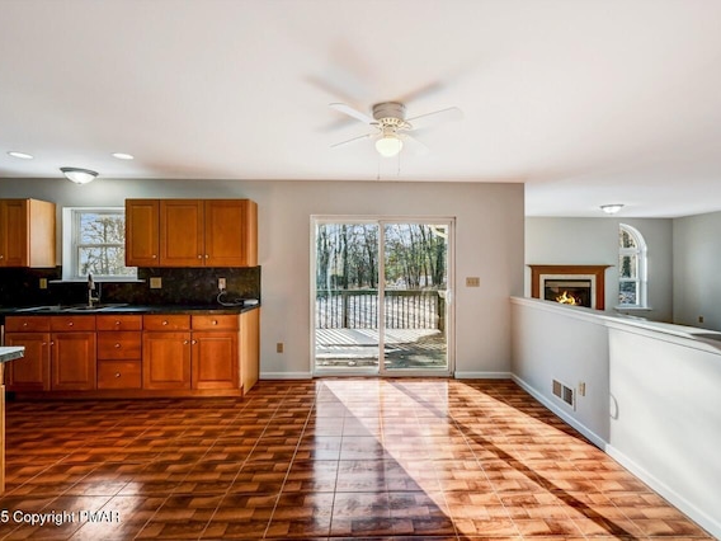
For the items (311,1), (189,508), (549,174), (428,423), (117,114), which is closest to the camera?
(311,1)

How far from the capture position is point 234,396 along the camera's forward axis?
3.74 metres

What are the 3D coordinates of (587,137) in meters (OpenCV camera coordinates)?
(1.81, -1.06, 2.91)

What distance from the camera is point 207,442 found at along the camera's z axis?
2788mm

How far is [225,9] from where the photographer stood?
1.54 m

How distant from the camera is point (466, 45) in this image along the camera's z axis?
5.71 feet

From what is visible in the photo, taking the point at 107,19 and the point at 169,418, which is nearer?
the point at 107,19

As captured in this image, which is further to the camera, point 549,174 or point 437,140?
point 549,174

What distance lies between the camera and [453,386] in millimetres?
4022

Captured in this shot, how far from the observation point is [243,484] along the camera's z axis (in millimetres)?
2242

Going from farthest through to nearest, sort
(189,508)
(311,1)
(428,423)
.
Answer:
(428,423), (189,508), (311,1)

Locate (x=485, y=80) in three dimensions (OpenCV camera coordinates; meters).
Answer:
(0.70, -1.07, 2.06)

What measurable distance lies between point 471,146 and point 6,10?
9.47 feet

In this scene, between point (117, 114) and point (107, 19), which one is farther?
point (117, 114)

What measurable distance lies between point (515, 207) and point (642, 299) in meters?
5.49

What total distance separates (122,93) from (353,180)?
248 centimetres

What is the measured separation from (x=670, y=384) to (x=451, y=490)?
1.37 metres

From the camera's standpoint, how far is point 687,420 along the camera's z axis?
191 cm

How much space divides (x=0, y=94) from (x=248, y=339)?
265cm

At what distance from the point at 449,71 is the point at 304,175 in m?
2.43

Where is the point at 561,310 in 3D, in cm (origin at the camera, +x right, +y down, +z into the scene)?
(177, 35, 320)

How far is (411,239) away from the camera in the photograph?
176 inches

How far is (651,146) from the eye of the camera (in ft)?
10.2
